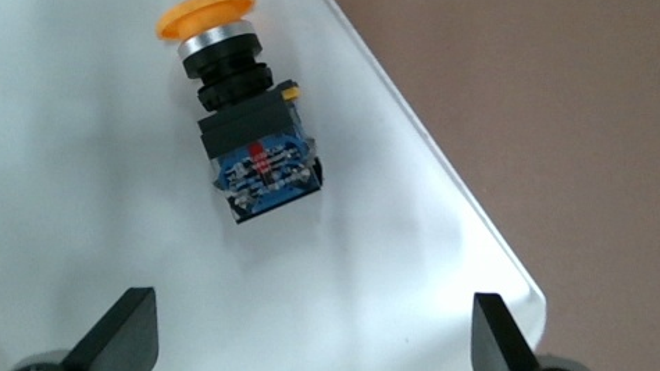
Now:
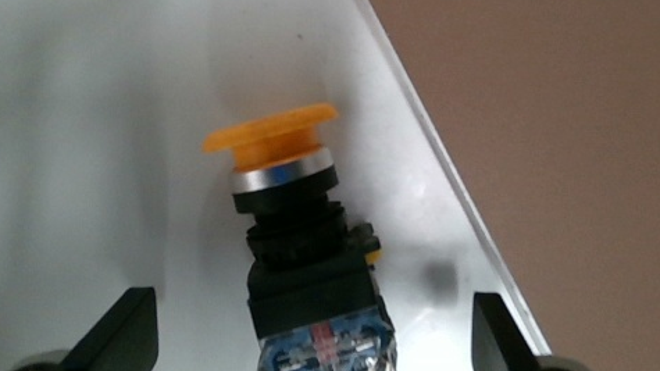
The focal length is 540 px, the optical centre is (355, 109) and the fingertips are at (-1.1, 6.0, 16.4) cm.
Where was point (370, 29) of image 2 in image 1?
out of view
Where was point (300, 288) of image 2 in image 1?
[235, 119]
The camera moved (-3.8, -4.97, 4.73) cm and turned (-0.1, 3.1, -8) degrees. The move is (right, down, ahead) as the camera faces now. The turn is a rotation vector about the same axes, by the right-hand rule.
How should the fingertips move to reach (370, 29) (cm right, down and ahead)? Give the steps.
Match in image 1: out of view, so can't triangulate
Estimated depth ~ 17.4 cm
Right of the camera = (x - centre x) * depth / focal length = (370 - 355) * 17.4 / 540 = 0.5 cm
Down from the camera = (y - centre y) * depth / focal length = (29 - 109) * 17.4 / 540 = -2.6 cm
Offset = (right, down, depth) - fingertips = (0.5, -2.6, 17.4) - (-1.1, 6.0, 16.4) = (1.6, -8.6, 1.0) cm
Would closing now pinch that exact spot? no
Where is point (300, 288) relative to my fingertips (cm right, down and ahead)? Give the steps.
Match in image 1: (235, 119)
Lens distortion: small
With the camera's turn undone = (235, 119) rotated by (0.1, -3.1, 8) degrees = (204, 99)
Disparity in y = 99 - 288 = -189 px
Pixels from centre = 99 - 109 = -10 px
Depth = (focal length * move down - pixels from centre * move ahead) / disparity = (540 * (-4.97) - (-10) * 4.73) / (-189) = (-2683.8 - (-47.3)) / (-189) = -2636.5 / (-189) = 13.9 cm
Right of the camera = (x - centre x) * depth / focal length = (300 - 355) * 13.9 / 540 = -1.4 cm
Down from the camera = (y - centre y) * depth / focal length = (288 - 109) * 13.9 / 540 = 4.6 cm
Offset = (right, down, depth) - fingertips = (-1.4, 4.6, 13.9) - (-1.1, 6.0, 16.4) = (-0.3, -1.4, -2.5) cm
Would closing now pinch that exact spot? maybe
